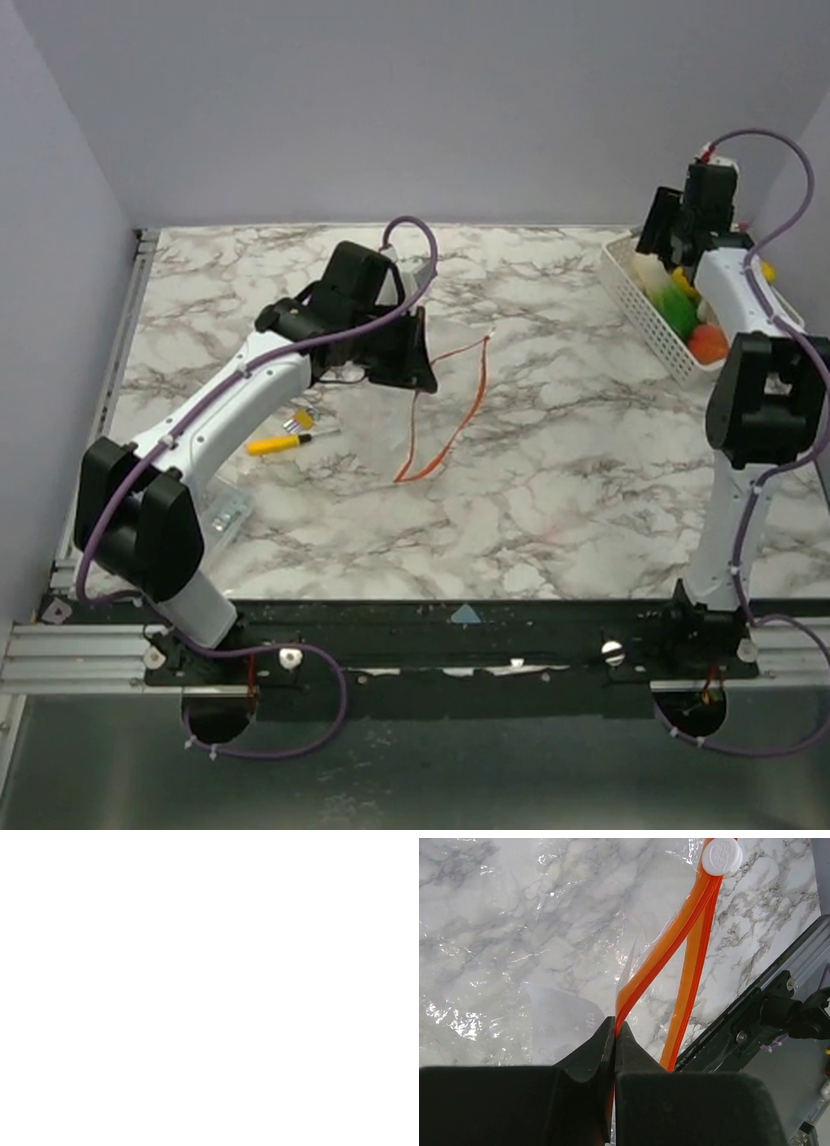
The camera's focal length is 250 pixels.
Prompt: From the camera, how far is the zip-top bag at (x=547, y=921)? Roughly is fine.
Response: ~29 centimeters

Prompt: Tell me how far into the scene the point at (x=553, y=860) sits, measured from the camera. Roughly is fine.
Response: ~28 centimeters

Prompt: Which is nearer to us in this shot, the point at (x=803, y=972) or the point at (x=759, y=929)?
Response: the point at (x=759, y=929)

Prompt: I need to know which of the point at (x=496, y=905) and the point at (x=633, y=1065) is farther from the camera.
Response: the point at (x=496, y=905)

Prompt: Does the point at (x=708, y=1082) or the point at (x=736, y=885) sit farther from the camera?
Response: the point at (x=736, y=885)

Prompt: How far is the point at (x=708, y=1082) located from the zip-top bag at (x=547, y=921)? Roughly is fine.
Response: ~29 centimeters

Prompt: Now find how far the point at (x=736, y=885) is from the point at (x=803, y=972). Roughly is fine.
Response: ~31 centimeters

